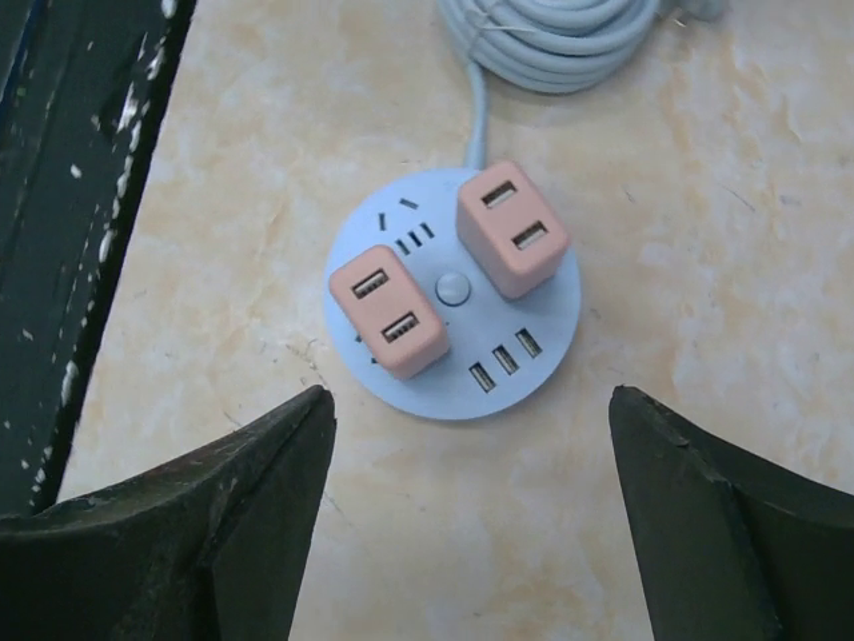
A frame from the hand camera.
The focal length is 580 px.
The fingertips would draw level with the round blue socket at (511,334) after a forward move of 7.0 cm.
To line the gripper up with the round blue socket at (511,334), it needs to move 1.3 cm right.
